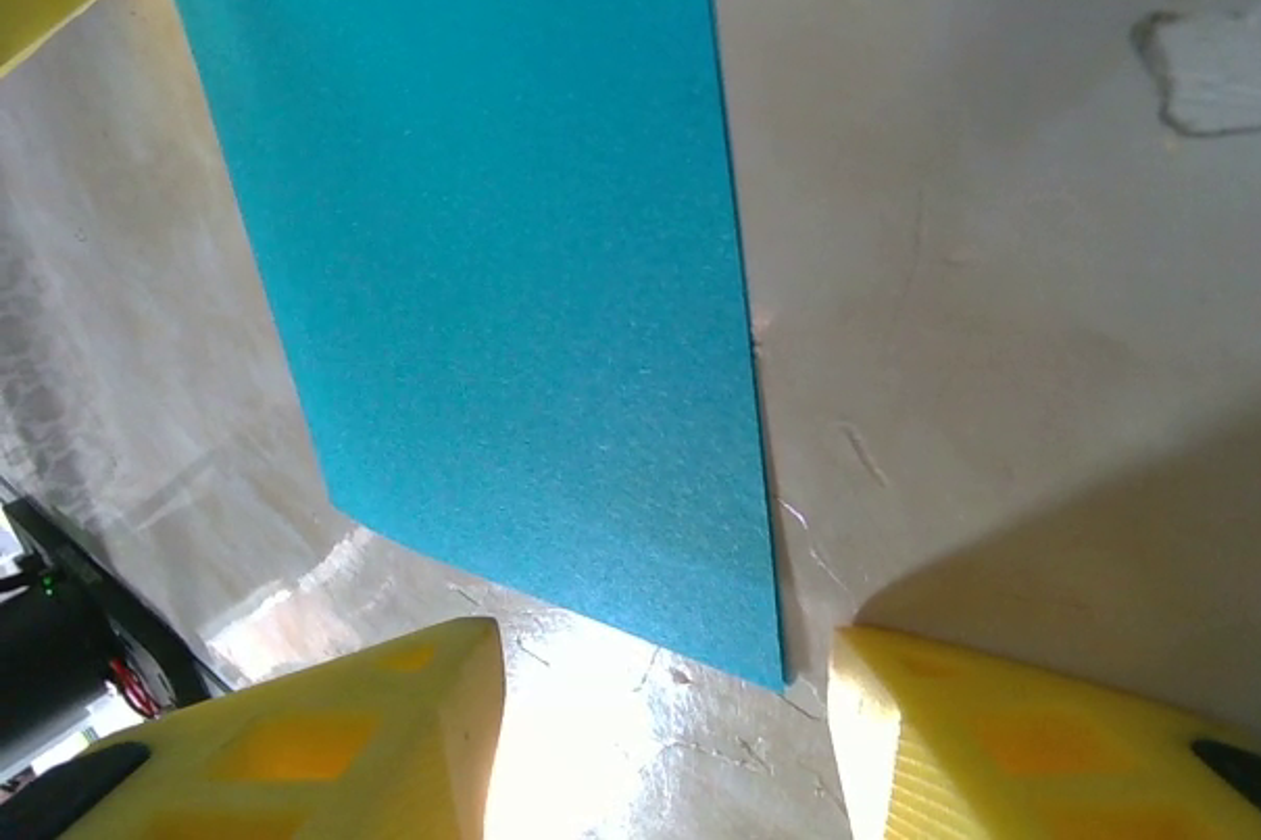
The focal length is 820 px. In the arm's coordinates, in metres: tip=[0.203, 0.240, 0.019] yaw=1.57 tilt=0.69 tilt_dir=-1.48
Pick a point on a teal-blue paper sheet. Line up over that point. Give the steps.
Teal-blue paper sheet: pixel (451, 36)
Where the gripper would land: (724, 606)
Offset right in the image ~ -0.038 m
Offset up in the image ~ 0.063 m
Image right, in the arm's axes = (cos(yaw), sin(yaw)) = (cos(1.57), sin(1.57)) = (0.001, 1.000)
Image up, in the arm's axes = (-sin(yaw), cos(yaw)) = (-1.000, 0.001)
Move = offset right * image right + offset up * image up = -0.038 * (0.001, 1.000) + 0.063 * (-1.000, 0.001) = (-0.063, -0.038) m
Goal = tip + move = (0.203, 0.240) + (-0.063, -0.038) = (0.140, 0.202) m
Distance to move = sqrt((-0.063)**2 + (-0.038)**2) = 0.074 m
Lined up before moving (within 0.02 m)? 0.074 >= 0.02, so no
